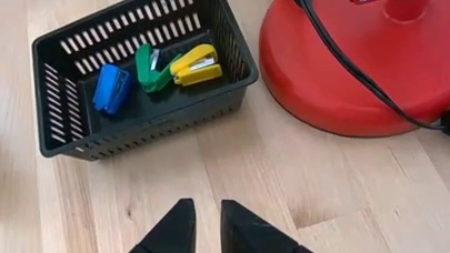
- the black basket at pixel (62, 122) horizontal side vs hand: left
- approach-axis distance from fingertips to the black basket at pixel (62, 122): 168 mm
